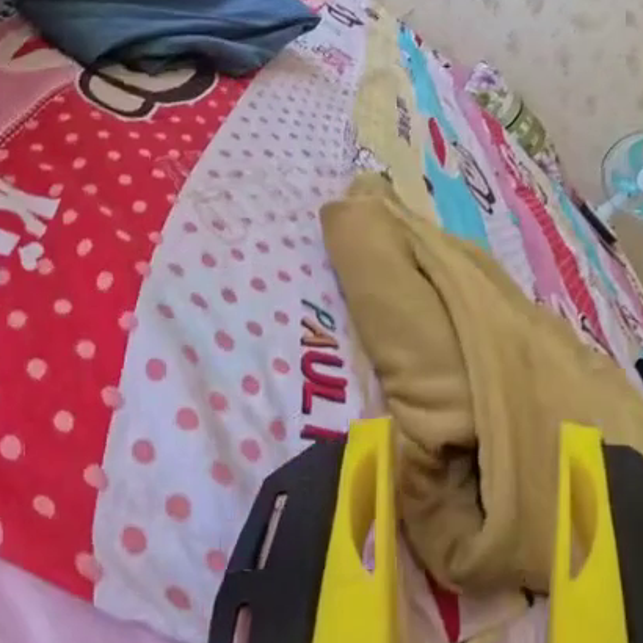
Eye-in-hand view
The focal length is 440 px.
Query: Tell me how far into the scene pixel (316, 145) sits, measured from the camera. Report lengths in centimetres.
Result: 45.4
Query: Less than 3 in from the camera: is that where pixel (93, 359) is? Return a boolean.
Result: false
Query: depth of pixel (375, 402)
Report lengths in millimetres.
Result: 264
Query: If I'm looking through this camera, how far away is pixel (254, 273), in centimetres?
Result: 28.2
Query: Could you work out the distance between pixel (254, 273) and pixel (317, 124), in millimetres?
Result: 283
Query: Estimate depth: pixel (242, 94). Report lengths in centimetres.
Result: 43.9
